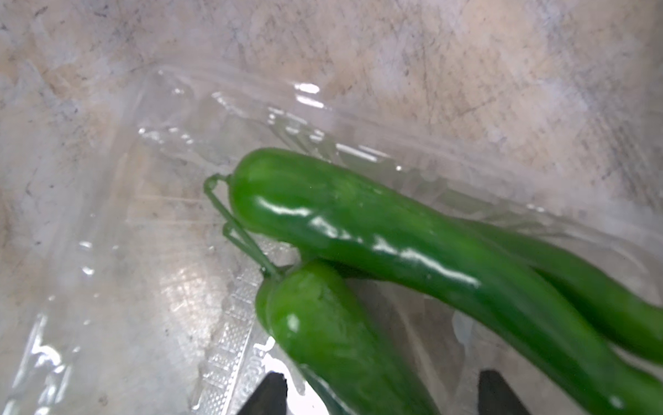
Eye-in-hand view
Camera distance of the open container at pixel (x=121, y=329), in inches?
5.8 in.
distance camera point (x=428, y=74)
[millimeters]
130 mm.
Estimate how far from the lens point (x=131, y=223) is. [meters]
0.148 m.
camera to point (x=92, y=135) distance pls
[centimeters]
15.1 cm.
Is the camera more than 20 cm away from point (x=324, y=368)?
No.
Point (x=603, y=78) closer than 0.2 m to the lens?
Yes.
